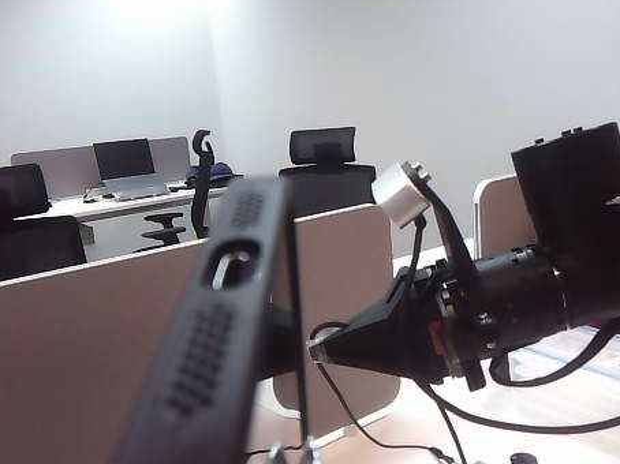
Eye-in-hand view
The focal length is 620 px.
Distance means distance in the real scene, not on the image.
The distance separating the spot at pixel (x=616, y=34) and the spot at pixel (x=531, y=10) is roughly 0.39 m.
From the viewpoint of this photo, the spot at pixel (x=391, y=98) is 3.33 m away.
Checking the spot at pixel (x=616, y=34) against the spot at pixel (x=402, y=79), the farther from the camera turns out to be the spot at pixel (x=402, y=79).
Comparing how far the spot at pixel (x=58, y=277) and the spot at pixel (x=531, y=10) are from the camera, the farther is the spot at pixel (x=531, y=10).
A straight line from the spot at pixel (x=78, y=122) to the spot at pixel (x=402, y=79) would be 2.61 m long.
